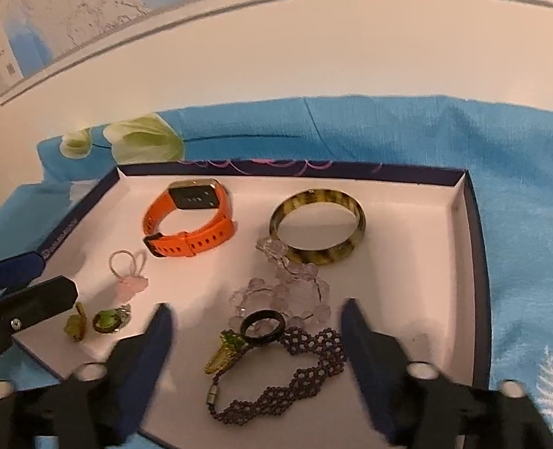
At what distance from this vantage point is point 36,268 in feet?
0.588

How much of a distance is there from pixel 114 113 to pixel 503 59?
422 mm

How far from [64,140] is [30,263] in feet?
1.027

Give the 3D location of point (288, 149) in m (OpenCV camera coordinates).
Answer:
(0.011, -0.066, 0.285)

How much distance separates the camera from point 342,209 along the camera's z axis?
0.217 m

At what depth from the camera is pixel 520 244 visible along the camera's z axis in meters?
0.163

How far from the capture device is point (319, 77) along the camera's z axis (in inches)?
10.31

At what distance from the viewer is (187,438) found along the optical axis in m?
0.125

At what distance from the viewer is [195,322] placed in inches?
6.91

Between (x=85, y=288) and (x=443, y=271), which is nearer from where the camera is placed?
(x=443, y=271)

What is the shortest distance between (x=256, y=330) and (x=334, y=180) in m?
0.113

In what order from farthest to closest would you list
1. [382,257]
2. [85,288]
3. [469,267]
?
[85,288] → [382,257] → [469,267]

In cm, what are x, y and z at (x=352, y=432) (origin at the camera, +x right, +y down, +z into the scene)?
(3.4, 8.8, 11.7)

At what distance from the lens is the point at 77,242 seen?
9.54 inches

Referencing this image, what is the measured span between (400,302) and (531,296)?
0.079 m

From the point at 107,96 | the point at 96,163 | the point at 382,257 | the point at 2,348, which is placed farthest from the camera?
the point at 96,163

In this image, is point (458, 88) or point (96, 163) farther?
point (96, 163)

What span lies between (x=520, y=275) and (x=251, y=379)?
158 mm

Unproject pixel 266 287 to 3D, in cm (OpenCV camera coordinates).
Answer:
(-0.5, 3.5, 18.0)

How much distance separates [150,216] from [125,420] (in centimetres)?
19.3

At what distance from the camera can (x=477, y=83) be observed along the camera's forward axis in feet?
0.698

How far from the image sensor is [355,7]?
210 mm

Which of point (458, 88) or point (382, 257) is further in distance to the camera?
point (458, 88)
